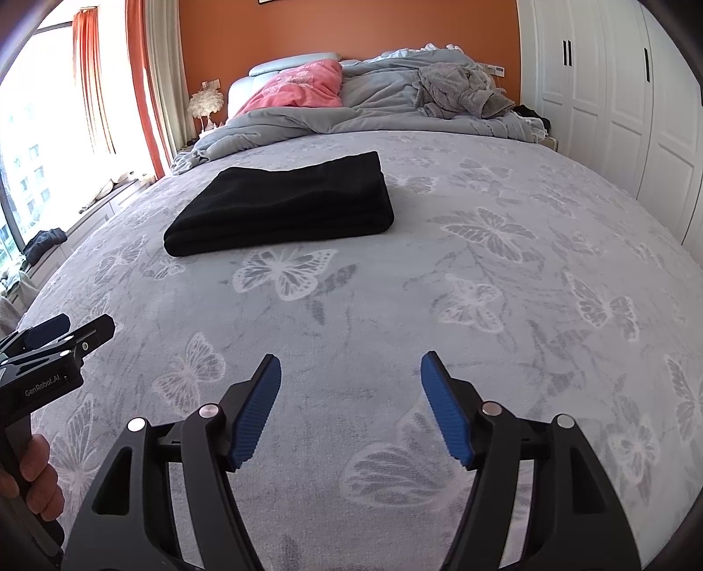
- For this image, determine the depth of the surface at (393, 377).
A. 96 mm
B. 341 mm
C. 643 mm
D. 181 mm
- D. 181 mm
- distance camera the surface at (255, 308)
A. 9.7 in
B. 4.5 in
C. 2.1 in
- A. 9.7 in
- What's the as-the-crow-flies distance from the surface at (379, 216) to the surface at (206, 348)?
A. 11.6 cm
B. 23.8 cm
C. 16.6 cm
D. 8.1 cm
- B. 23.8 cm
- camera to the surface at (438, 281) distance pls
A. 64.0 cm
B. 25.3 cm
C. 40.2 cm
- B. 25.3 cm
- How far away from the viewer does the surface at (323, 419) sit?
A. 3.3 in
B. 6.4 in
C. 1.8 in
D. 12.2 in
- B. 6.4 in
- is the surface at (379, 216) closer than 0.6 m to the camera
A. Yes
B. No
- A. Yes
